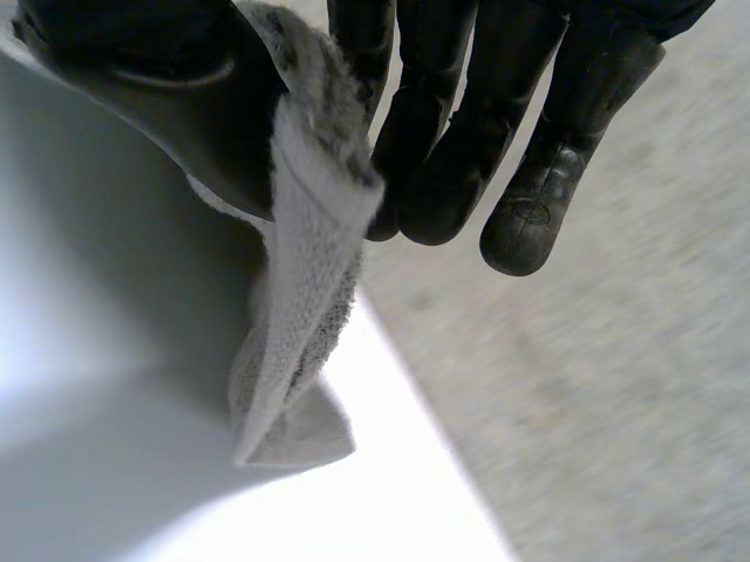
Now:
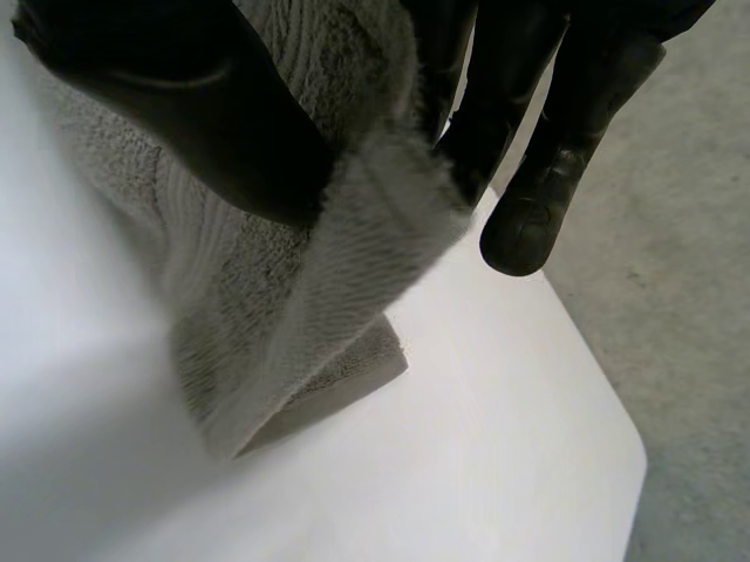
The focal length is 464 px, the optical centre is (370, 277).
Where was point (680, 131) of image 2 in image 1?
[559, 272]
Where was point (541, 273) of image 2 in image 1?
[429, 416]
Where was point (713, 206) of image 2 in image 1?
[595, 348]
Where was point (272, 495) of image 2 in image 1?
out of view
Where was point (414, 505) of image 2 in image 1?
out of view
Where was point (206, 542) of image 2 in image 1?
out of view
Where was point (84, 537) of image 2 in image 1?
out of view
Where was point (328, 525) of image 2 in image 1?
out of view
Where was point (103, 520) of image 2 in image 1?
out of view
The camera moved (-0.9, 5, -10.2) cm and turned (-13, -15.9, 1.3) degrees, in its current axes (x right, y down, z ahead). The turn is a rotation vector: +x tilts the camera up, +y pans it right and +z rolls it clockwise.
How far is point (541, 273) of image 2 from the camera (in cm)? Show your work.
In image 1: (429, 416)
Lens distortion: small
Without the rotation = (429, 416) rotated by (13, 15.9, -1.3) degrees = (565, 310)
Disparity in y = 310 - 273 = 37 px
Pixels from centre = 310 - 277 = 33 px
Depth = (focal length * move down - pixels from centre * move ahead) / disparity = (464 * 5 - 33 * (-10.2)) / 37 = (2320 - (-336.6)) / 37 = 2656.6 / 37 = 71.8 cm
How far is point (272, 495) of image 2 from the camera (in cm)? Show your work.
In image 1: out of view, so can't triangulate
Estimated depth ≈ 25.9 cm
